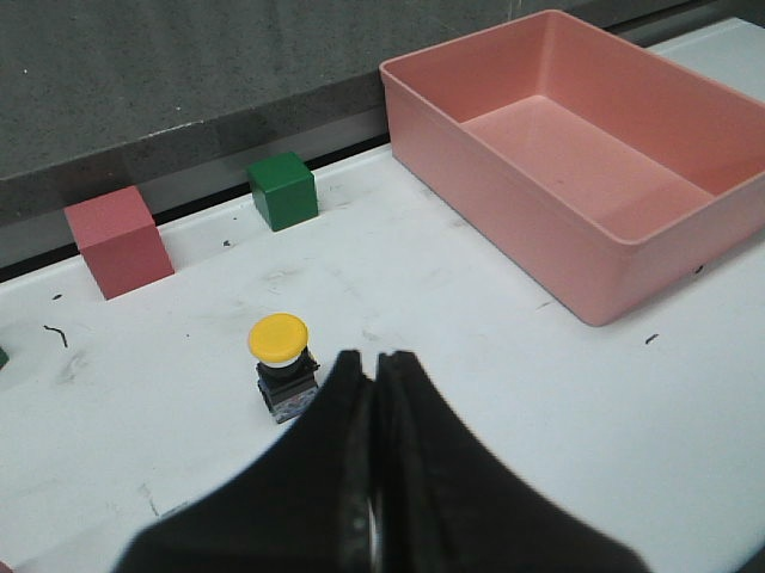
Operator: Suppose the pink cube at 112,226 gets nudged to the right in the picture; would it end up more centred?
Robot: yes
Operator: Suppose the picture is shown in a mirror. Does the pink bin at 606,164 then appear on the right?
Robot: no
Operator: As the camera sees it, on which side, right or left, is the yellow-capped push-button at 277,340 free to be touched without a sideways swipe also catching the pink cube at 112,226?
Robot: right
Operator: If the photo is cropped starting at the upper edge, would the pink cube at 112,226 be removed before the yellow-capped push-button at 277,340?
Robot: yes
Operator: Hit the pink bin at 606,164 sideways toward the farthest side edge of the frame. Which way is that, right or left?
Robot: left
